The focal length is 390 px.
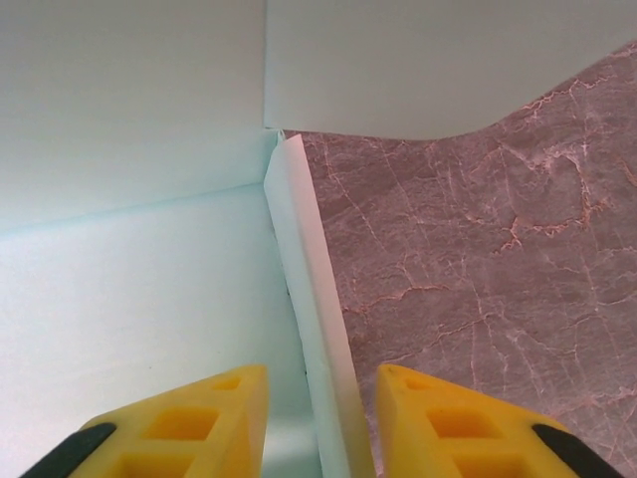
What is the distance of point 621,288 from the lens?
0.476 ft

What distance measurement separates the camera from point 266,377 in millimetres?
90

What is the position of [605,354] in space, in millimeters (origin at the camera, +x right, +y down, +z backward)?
(104, 43, -141)

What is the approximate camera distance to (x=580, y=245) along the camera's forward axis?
144mm

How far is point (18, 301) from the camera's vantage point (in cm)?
11.2

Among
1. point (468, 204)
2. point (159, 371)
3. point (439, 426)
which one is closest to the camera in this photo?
point (439, 426)

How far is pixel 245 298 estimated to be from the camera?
12.3 cm

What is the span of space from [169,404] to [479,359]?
10.4 centimetres

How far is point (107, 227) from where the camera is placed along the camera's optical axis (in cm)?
11.8

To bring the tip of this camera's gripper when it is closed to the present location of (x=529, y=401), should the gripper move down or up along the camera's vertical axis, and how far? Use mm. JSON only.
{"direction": "down", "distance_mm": 23}

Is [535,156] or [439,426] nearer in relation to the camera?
[439,426]

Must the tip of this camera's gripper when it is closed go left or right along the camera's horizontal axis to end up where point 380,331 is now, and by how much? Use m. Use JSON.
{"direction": "right", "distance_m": 0.019}

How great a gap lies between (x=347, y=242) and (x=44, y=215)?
0.090 m

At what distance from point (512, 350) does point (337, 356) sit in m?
0.084

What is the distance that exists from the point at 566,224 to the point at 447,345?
2.56 inches

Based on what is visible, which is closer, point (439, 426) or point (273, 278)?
point (439, 426)

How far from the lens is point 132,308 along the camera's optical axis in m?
0.117

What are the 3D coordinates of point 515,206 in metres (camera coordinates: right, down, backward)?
(0.070, -0.011, -0.141)

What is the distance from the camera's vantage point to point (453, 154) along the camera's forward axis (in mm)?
139

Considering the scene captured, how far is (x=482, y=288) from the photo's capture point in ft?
0.447

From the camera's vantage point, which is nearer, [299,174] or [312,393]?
[299,174]

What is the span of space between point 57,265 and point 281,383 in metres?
0.076

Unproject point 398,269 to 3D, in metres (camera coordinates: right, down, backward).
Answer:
(0.026, 0.011, -0.132)

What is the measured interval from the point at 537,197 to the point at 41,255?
0.167 m

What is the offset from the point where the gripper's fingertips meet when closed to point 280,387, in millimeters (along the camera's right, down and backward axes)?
(-14, 13, -28)

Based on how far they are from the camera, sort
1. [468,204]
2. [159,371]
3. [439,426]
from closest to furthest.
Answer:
[439,426] < [159,371] < [468,204]

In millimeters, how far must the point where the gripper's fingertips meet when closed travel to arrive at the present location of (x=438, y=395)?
30
